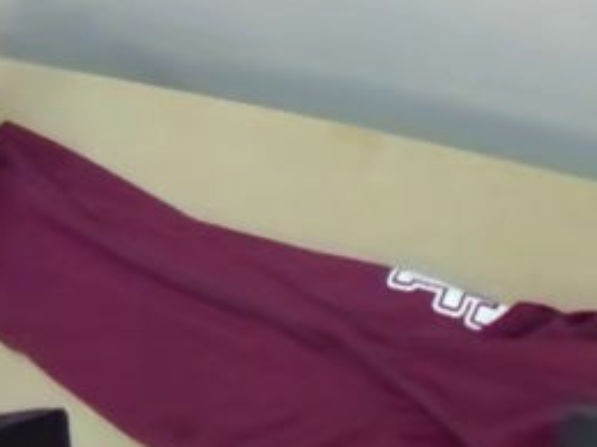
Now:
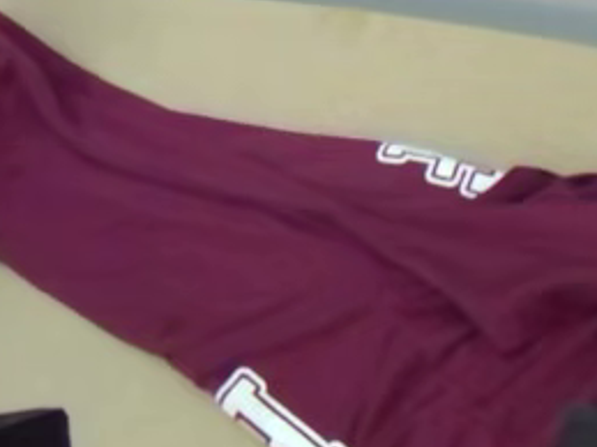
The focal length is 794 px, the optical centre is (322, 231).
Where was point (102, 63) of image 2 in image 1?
[126, 161]
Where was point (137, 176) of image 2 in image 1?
[156, 280]
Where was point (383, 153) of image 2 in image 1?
[394, 279]
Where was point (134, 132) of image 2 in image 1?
[156, 236]
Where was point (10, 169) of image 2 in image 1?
[32, 259]
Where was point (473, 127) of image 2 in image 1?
[478, 257]
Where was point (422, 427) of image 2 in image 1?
out of view
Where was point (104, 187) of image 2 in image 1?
[124, 288]
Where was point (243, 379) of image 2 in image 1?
out of view
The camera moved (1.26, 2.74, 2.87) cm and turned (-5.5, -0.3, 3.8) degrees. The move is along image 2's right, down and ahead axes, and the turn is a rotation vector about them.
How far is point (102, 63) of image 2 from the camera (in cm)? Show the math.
In image 1: (126, 161)
Lens distortion: too large to triangulate
Depth ≈ 64.1 cm
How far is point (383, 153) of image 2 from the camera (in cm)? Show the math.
In image 1: (394, 279)
Lens distortion: small
Without the rotation = (394, 279) rotated by (5.5, 0.3, -3.8) degrees = (399, 198)
Disparity in y = 198 - 153 = 45 px
Pixels from centre = 198 - 231 = -33 px
Depth = (focal length × move down - pixels from centre × move ahead) / disparity = (794 × 2.74 - (-33) × 2.87) / 45 = (2175.56 - (-94.71)) / 45 = 2270.27 / 45 = 50.5 cm
